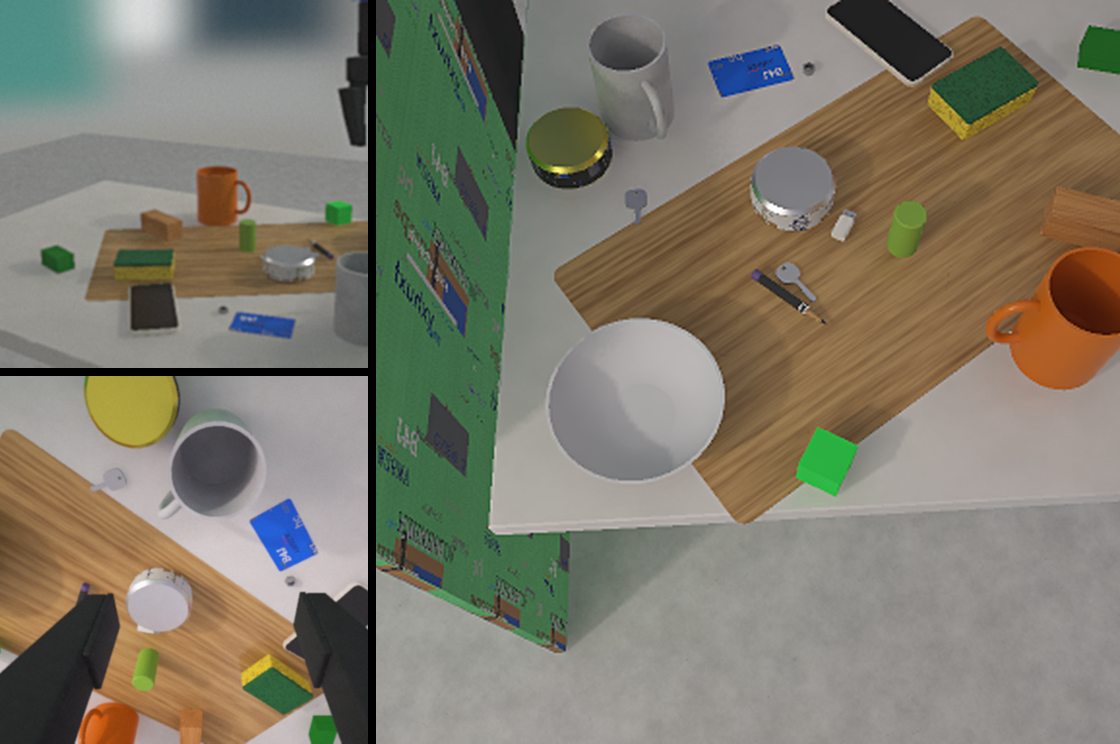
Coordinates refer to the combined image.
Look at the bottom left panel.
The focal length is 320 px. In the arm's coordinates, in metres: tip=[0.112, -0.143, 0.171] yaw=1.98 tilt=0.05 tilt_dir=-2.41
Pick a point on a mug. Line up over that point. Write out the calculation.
Mug: at (214, 468)
Spot straight below the gripper: (208, 454)
Error right in the picture ~ 0.006 m
Error up in the picture ~ -0.014 m
Picture right, in the arm's axes = (cos(yaw), sin(yaw)) = (cos(1.98), sin(1.98)) = (-0.398, 0.917)
Picture up, in the arm's axes = (-sin(yaw), cos(yaw)) = (-0.917, -0.398)
Move = error right * picture right + error up * picture up = 0.006 * (-0.398, 0.917) + (-0.014) * (-0.917, -0.398) = (0.010, 0.011) m
Target = tip + move = (0.112, -0.143) + (0.010, 0.011) = (0.122, -0.132) m
Distance to move = sqrt(0.010**2 + 0.011**2) = 0.015 m
Lined up to begin with (within 0.02 m)? 0.015 < 0.02, so yes
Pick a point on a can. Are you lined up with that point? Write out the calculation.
Can: at (132, 408)
Spot straight below the gripper: (208, 454)
Error right in the picture ~ -0.068 m
Error up in the picture ~ 0.048 m
Picture right, in the arm's axes = (cos(yaw), sin(yaw)) = (cos(1.98), sin(1.98)) = (-0.398, 0.917)
Picture up, in the arm's axes = (-sin(yaw), cos(yaw)) = (-0.917, -0.398)
Move = error right * picture right + error up * picture up = -0.068 * (-0.398, 0.917) + 0.048 * (-0.917, -0.398) = (-0.017, -0.081) m
Target = tip + move = (0.112, -0.143) + (-0.017, -0.081) = (0.095, -0.224) m
Distance to move = sqrt((-0.017)**2 + (-0.081)**2) = 0.083 m
Lined up (within 0.02 m)? 0.083 >= 0.02, so no
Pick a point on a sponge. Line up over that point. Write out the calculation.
Sponge: at (276, 685)
Spot straight below the gripper: (208, 454)
Error right in the picture ~ 0.101 m
Error up in the picture ~ -0.333 m
Picture right, in the arm's axes = (cos(yaw), sin(yaw)) = (cos(1.98), sin(1.98)) = (-0.398, 0.917)
Picture up, in the arm's axes = (-sin(yaw), cos(yaw)) = (-0.917, -0.398)
Move = error right * picture right + error up * picture up = 0.101 * (-0.398, 0.917) + (-0.333) * (-0.917, -0.398) = (0.265, 0.225) m
Target = tip + move = (0.112, -0.143) + (0.265, 0.225) = (0.377, 0.082) m
Distance to move = sqrt(0.265**2 + 0.225**2) = 0.348 m
Lined up to begin with (within 0.02 m)? 0.348 >= 0.02, so no
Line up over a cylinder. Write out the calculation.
Cylinder: at (146, 669)
Spot straight below the gripper: (208, 454)
Error right in the picture ~ -0.090 m
Error up in the picture ~ -0.288 m
Picture right, in the arm's axes = (cos(yaw), sin(yaw)) = (cos(1.98), sin(1.98)) = (-0.398, 0.917)
Picture up, in the arm's axes = (-sin(yaw), cos(yaw)) = (-0.917, -0.398)
Move = error right * picture right + error up * picture up = -0.090 * (-0.398, 0.917) + (-0.288) * (-0.917, -0.398) = (0.300, 0.032) m
Target = tip + move = (0.112, -0.143) + (0.300, 0.032) = (0.412, -0.111) m
Distance to move = sqrt(0.300**2 + 0.032**2) = 0.302 m
Lined up to begin with (within 0.02 m)? 0.302 >= 0.02, so no
